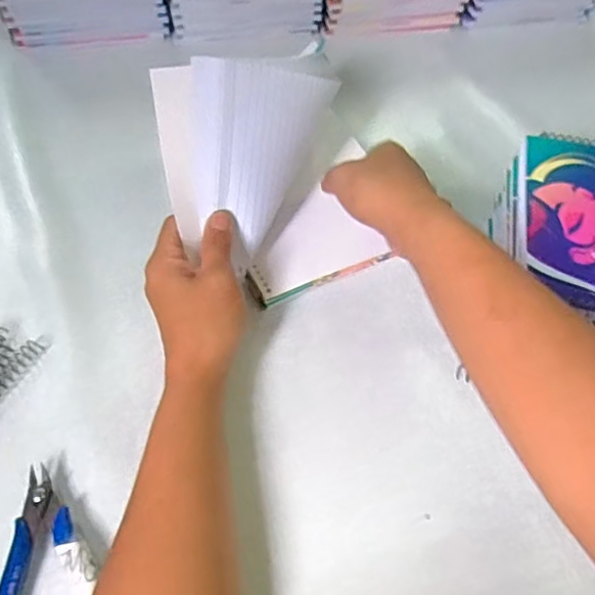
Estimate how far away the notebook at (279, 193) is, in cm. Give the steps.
Edge pixels: (201, 64), (267, 308)
True size ≈ 18.1 cm
Size in pixels = √((267 - 201)² + (308 - 64)²) = 253 px
Focal length ≈ 580 px
Distance from the camera = focal length · true size / size in pixels = 580 · 18.1 / 253 = 41.5 cm
